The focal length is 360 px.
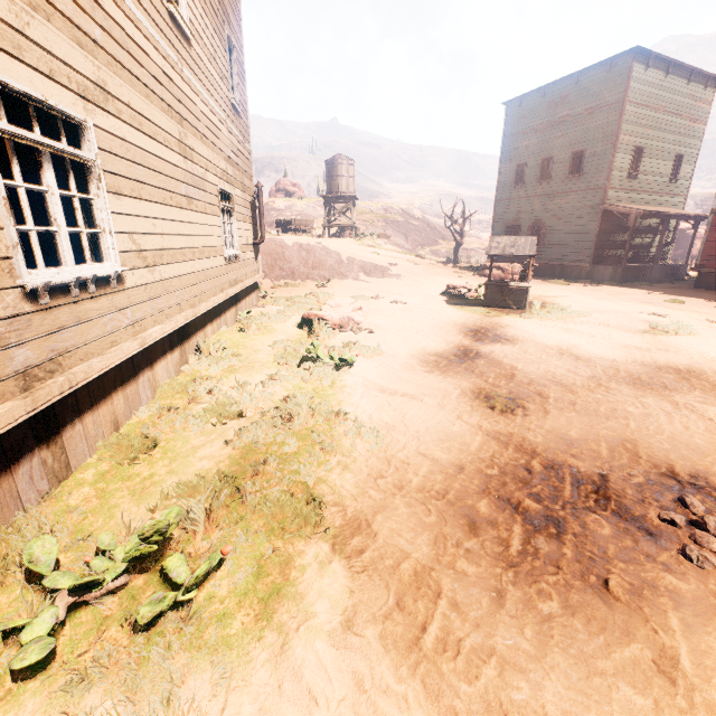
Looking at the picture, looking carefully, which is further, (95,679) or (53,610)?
(53,610)

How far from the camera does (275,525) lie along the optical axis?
9.52ft

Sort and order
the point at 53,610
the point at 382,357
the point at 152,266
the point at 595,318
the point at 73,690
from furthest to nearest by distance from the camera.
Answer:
1. the point at 595,318
2. the point at 382,357
3. the point at 152,266
4. the point at 53,610
5. the point at 73,690

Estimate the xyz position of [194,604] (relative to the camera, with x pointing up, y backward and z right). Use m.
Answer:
(-1.51, -2.20, -1.01)

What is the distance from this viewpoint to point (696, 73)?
19.6m

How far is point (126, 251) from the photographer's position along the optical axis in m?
4.35

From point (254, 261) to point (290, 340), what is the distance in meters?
5.33

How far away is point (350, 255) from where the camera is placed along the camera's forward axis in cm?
1986

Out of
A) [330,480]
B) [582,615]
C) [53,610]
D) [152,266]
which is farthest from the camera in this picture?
[152,266]

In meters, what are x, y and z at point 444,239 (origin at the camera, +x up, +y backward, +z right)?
(16.67, -50.56, 12.25)

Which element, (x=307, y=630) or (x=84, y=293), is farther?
(x=84, y=293)

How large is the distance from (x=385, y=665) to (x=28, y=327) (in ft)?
11.6

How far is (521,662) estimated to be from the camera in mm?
1985

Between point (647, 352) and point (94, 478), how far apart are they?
30.8 ft

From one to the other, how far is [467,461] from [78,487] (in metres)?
3.77

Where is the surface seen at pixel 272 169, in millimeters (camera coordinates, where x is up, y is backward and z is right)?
(38702, -73500, -17571)

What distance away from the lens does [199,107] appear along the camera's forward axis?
23.0 feet

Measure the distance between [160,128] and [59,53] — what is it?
2133 millimetres

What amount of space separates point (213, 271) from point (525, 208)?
23.2 meters

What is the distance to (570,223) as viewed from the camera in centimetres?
2138

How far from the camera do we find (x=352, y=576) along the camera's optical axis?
247cm

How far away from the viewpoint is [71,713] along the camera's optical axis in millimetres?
1752

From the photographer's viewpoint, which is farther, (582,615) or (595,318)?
(595,318)
